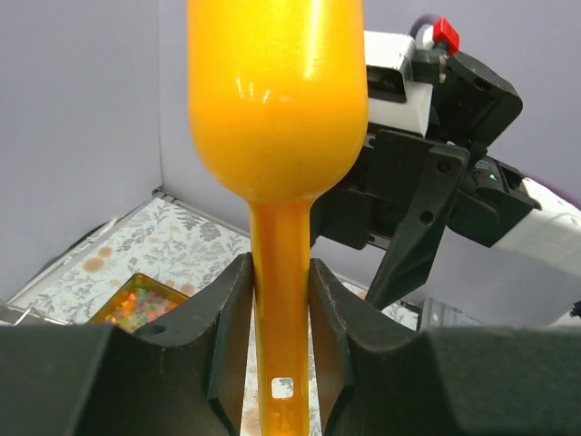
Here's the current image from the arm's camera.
In the actual world, pixel (82, 149) is how far from pixel (487, 56)? 28.7 in.
Depth to pixel (490, 277), please. 29.8 in.
From where this photo was taken, how far away is pixel (505, 182)? 12.5 in.
From where this photo was taken, how far away is pixel (82, 149)? 27.1 in.
i need the depth for pixel (338, 299) 3.8 in.
Which one is farther, camera-wise: pixel (123, 90) or pixel (487, 56)? Pixel (123, 90).
camera to pixel (339, 228) distance pls 11.5 in.
Distance of pixel (490, 277) relative to pixel (505, 182)? 20.8 in.
